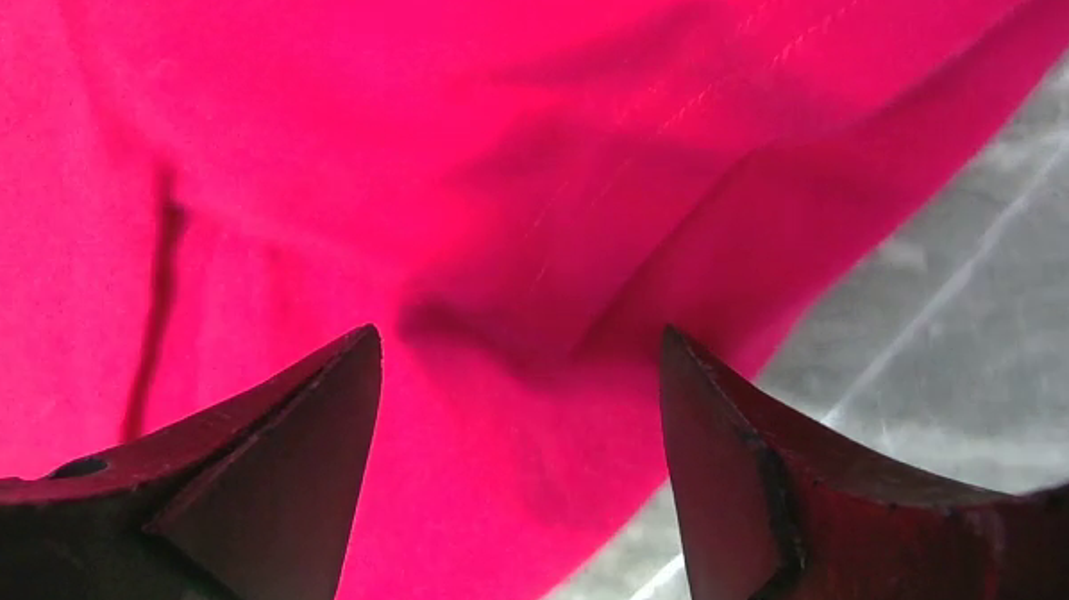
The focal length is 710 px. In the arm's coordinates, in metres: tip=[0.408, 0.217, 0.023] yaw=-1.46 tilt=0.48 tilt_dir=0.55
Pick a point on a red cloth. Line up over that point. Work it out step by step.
Red cloth: pixel (517, 100)
Going straight down, the gripper lands at: (522, 333)
Offset right in the image ≈ -0.001 m
Offset up in the image ≈ 0.050 m
Image right, in the arm's axes = (cos(yaw), sin(yaw)) = (cos(-1.46), sin(-1.46)) = (0.111, -0.994)
Image up, in the arm's axes = (-sin(yaw), cos(yaw)) = (0.994, 0.111)
Move = offset right × image right + offset up × image up = -0.001 × (0.111, -0.994) + 0.050 × (0.994, 0.111) = (0.050, 0.007) m
Goal = tip + move = (0.408, 0.217) + (0.050, 0.007) = (0.458, 0.224) m
Length of the move = √(0.050² + 0.007²) = 0.050 m
Lined up already (within 0.02 m)? 0.050 ≥ 0.02, so no
